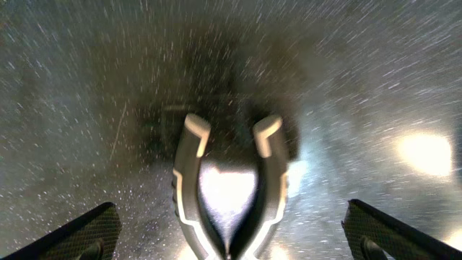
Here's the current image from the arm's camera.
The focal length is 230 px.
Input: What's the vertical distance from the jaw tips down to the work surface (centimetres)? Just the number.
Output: 3.6
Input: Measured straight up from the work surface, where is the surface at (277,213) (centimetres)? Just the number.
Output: 1.6
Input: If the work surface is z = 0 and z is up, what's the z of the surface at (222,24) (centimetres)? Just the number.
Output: 0.0
